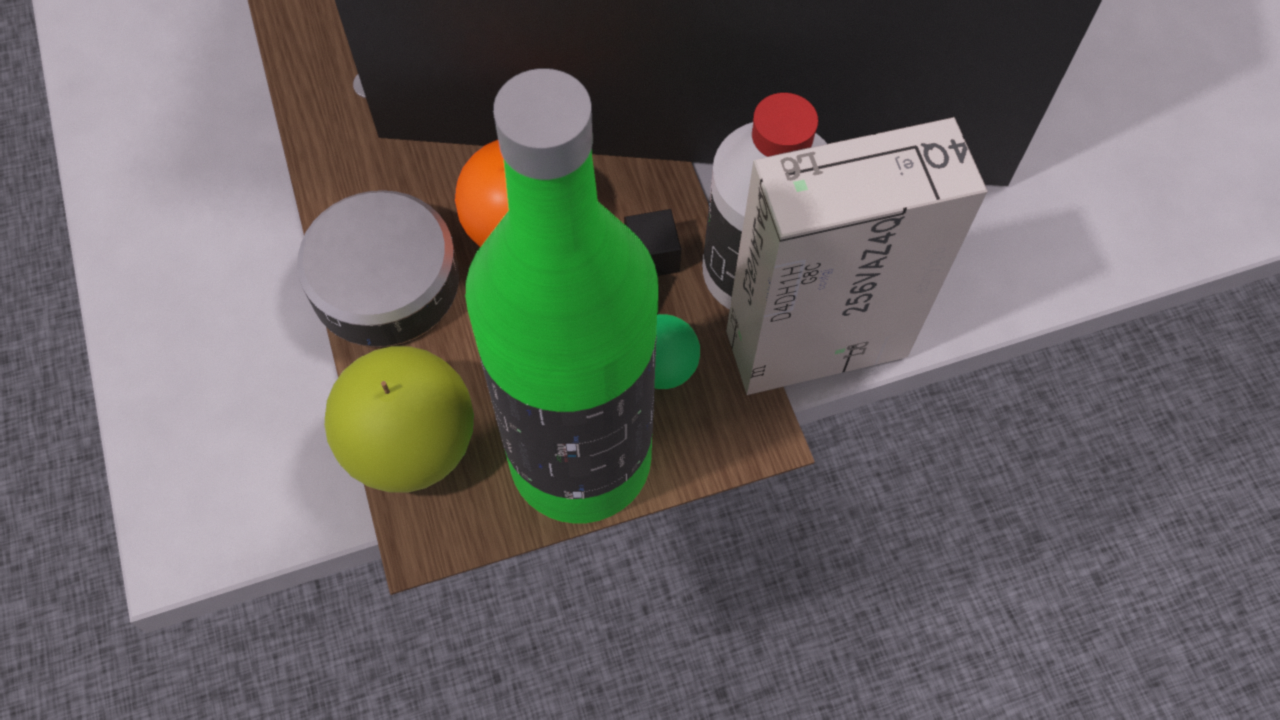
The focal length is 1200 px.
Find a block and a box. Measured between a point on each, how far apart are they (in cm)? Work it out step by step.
Block: at (658, 239), depth ≈ 66.9 cm
Box: at (848, 251), depth ≈ 53.6 cm
Gap across the image ≈ 8.5 cm
Depth gap = 66.9 − 53.6 = 13.3 cm
Straight-line distance = √(gap across the image² + depth gap²) = √(8.5² + 13.3²) = 15.8 cm
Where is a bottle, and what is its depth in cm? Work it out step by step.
Pixel: (564, 313)
Edges: (466, 296), (657, 296)
Apparent span = 657 − 466 = 191 px
True span ≈ 7.4 cm
Depth = focal length × true span / apparent span = 1200 × 7.4 / 191 = 46.5 cm
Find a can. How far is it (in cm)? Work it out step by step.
Pixel: (379, 268)
Edges: (306, 295), (451, 241)
Apparent span = √((451 − 306)² + (295 − 241)²) = 155 px
True span ≈ 8.3 cm
Depth = focal length × true span / apparent span = 1200 × 8.3 / 155 = 64.3 cm
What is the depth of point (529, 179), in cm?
38.3
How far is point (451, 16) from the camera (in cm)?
62.5
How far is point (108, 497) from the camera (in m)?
1.567
